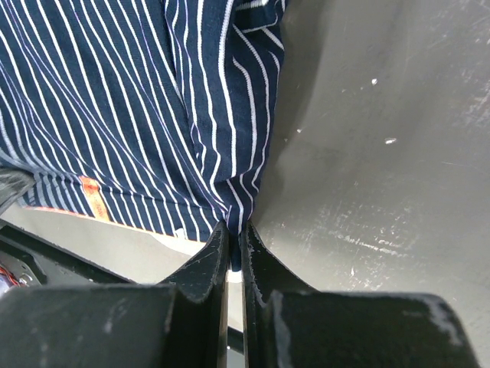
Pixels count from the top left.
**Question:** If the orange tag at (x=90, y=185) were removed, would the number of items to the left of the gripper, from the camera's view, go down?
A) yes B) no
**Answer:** A)

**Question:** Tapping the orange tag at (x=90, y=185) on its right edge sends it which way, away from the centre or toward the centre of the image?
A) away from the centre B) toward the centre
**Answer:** A)

